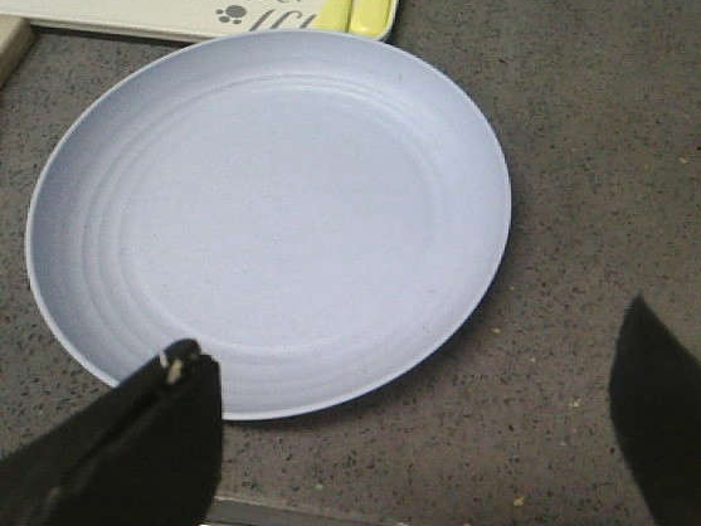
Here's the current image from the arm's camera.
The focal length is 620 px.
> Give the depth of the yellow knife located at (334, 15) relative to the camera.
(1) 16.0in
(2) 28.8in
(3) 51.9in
(1)
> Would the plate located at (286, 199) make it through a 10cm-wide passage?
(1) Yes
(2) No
(2)
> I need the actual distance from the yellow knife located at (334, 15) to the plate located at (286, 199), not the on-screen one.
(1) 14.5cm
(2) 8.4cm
(1)
